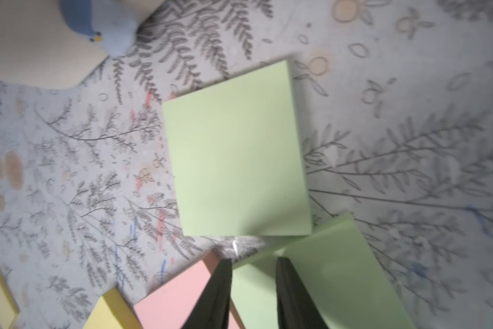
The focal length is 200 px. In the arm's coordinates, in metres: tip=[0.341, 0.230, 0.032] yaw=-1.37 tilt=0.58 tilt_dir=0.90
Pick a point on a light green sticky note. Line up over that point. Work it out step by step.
Light green sticky note: at (230, 124)
Spot straight below the gripper: (256, 267)
Gap right in the picture ≈ -0.016 m
Gap up in the picture ≈ 0.066 m
Picture right, in the arm's axes = (cos(yaw), sin(yaw)) = (cos(-1.37), sin(-1.37)) = (0.199, -0.980)
Picture up, in the arm's axes = (-sin(yaw), cos(yaw)) = (0.980, 0.199)
Move = gap right · picture right + gap up · picture up = -0.016 · (0.199, -0.980) + 0.066 · (0.980, 0.199) = (0.061, 0.029) m
Goal = tip + move = (0.341, 0.230) + (0.061, 0.029) = (0.402, 0.259) m
Length of the move = √(0.061² + 0.029²) = 0.068 m
Lined up to begin with (within 0.02 m)? 0.068 ≥ 0.02, so no
